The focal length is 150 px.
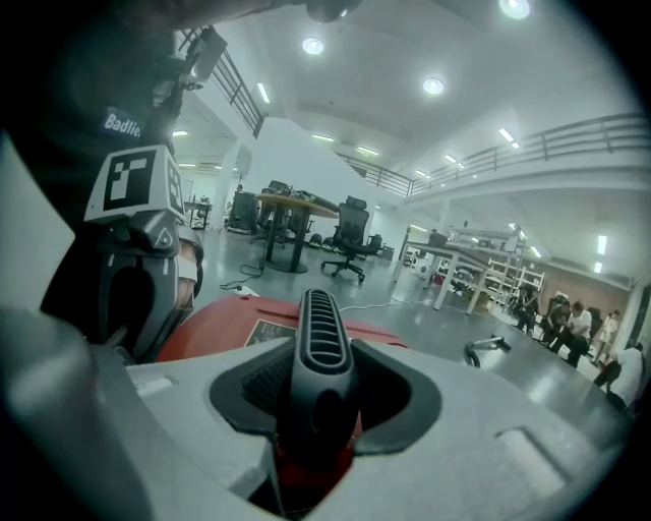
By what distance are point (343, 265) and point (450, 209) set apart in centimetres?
366.1

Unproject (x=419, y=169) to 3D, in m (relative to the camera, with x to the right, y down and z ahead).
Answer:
(4.009, -3.794, 5.421)

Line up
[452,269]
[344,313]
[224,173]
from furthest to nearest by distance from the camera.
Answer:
[224,173] → [452,269] → [344,313]

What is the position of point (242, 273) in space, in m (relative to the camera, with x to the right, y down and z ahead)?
(-0.758, 0.141, 1.280)

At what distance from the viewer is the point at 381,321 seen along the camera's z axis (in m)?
1.02

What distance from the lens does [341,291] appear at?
1427 mm

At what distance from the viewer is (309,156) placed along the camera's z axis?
3540 millimetres

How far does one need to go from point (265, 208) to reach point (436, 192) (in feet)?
14.39

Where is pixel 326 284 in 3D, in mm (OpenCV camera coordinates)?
(-2, 272, 1536)

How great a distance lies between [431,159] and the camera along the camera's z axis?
481.2 centimetres

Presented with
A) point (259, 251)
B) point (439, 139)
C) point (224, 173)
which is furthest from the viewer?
point (439, 139)

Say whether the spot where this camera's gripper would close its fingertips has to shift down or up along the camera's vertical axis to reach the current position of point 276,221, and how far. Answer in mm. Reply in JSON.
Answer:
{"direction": "up", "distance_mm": 488}

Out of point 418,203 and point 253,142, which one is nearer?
point 253,142

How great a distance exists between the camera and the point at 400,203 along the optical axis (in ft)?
16.87

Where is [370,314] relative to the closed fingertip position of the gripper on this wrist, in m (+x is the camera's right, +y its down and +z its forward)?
(0.342, 0.378, 0.977)

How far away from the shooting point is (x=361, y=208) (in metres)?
2.24

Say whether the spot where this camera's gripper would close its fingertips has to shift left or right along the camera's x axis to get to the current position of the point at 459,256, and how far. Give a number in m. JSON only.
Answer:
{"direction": "right", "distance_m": 1.422}

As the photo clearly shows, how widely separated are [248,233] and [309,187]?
6.532ft

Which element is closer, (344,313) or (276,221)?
(344,313)

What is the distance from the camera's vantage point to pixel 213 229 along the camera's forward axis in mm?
3196

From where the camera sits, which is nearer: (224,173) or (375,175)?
(224,173)

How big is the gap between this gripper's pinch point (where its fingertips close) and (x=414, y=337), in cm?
107.5

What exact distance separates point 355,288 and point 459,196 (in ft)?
11.78

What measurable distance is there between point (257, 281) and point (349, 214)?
157.5cm

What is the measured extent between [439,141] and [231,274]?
22.237 feet

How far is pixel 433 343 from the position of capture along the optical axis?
2.646 feet

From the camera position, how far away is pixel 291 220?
3815mm
